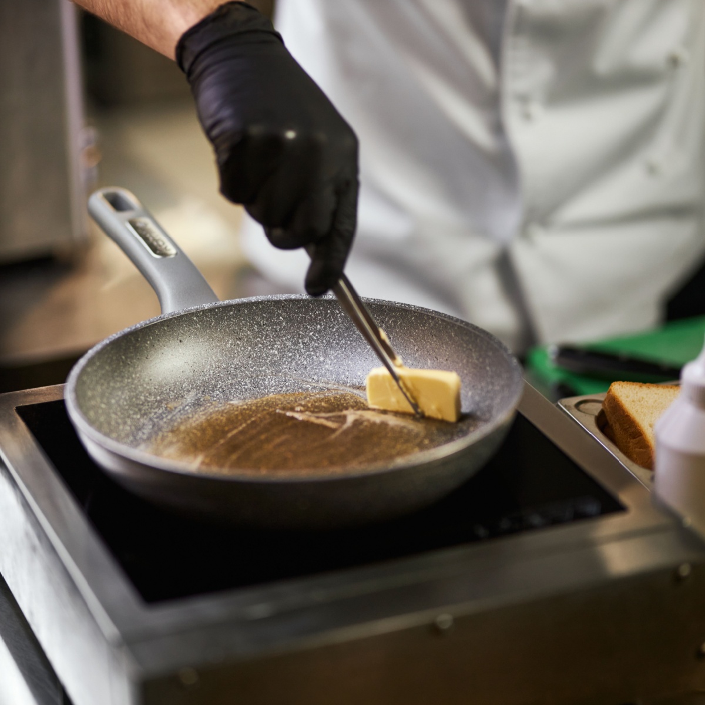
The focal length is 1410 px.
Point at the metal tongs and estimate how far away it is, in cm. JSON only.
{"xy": [371, 335], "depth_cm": 90.2}
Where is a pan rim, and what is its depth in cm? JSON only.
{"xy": [282, 477], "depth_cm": 75.4}
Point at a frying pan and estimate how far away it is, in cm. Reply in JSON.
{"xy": [258, 368], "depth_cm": 98.8}
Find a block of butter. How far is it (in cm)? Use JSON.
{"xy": [420, 388], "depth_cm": 89.6}
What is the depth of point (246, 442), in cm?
87.2
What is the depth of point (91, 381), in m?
0.887
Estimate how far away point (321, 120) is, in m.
0.826
